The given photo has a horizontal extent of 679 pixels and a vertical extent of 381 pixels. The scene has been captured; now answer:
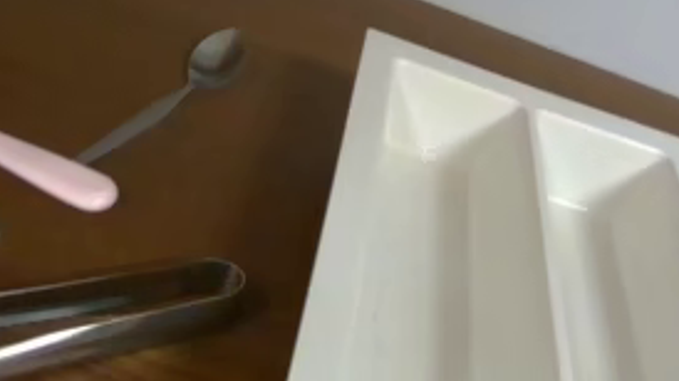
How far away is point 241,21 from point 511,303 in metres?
0.259

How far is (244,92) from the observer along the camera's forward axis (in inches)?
17.24

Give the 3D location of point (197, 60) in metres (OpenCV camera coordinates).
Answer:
(-0.080, -0.073, 0.446)

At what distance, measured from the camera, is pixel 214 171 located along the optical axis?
1.241 feet

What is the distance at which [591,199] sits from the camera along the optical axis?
0.443 m

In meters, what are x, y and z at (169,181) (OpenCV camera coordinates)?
(-0.077, -0.004, 0.364)

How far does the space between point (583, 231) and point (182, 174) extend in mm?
214

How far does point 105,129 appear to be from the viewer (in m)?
0.377

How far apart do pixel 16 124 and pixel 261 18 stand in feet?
0.637

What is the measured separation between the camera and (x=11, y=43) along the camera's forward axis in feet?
1.331

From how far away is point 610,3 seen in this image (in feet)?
1.915

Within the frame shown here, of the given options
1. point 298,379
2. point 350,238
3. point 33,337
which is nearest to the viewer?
point 298,379

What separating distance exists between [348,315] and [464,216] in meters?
0.155

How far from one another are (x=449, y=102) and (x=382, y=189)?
0.062m

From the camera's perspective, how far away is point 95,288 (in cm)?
29.8

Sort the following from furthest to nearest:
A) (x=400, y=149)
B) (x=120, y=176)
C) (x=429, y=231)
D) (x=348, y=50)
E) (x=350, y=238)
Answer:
(x=348, y=50), (x=400, y=149), (x=429, y=231), (x=120, y=176), (x=350, y=238)

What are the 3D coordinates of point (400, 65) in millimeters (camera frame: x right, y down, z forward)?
(31, -65, 420)

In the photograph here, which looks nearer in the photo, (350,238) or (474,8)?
(350,238)

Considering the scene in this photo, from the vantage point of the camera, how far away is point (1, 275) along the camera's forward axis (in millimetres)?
294

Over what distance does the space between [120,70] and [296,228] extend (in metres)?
0.136

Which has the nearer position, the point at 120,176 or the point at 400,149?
the point at 120,176

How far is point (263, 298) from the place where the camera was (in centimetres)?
32.6

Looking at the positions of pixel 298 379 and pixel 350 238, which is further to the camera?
pixel 350 238
